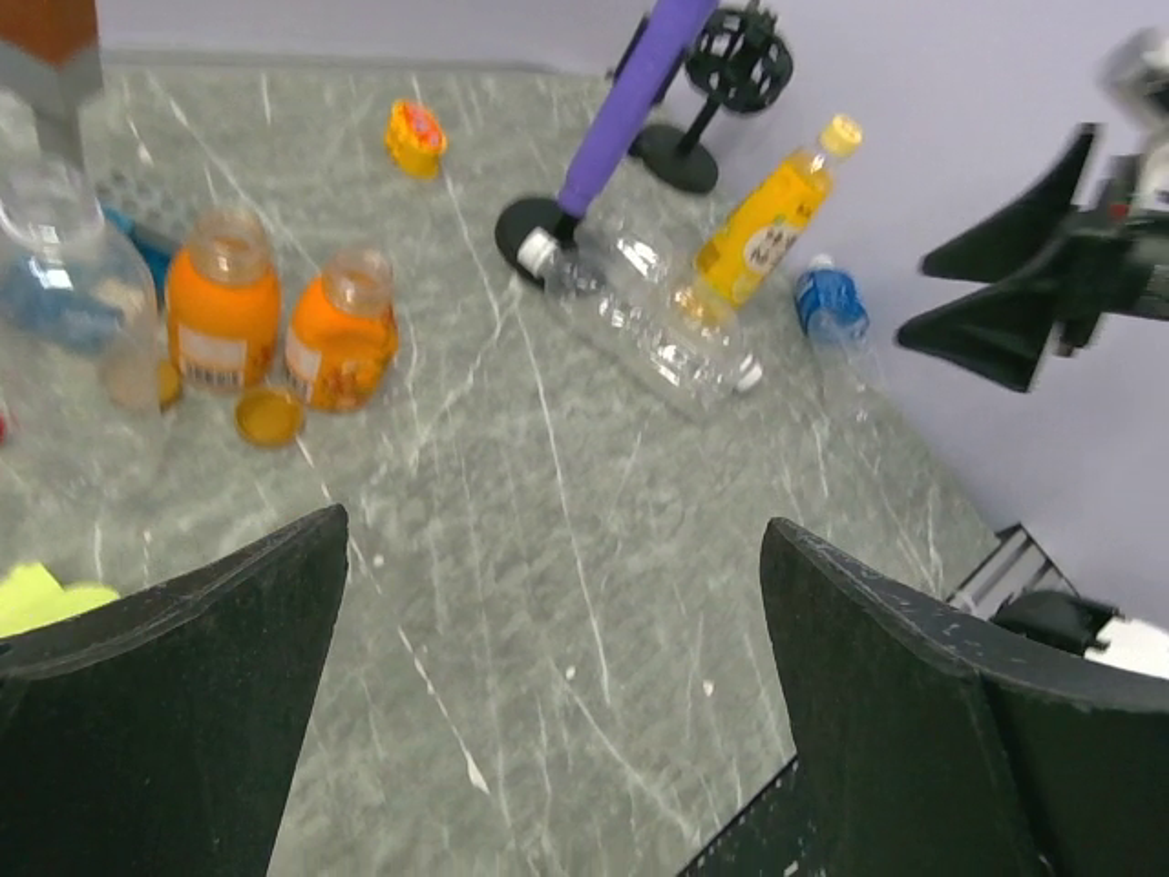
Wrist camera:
From the lens, the yellow juice bottle at pixel <753, 242> is about 621 mm away.
The yellow juice bottle at pixel <753, 242> is approximately 53 mm in width.
The longest visible dimension of the yellow juice bottle at pixel <753, 242> is 177 mm.
When the bottle cap at pixel <269, 415> and the white cap at pixel <537, 247> are compared by distance to the camera, the closer is the bottle cap.
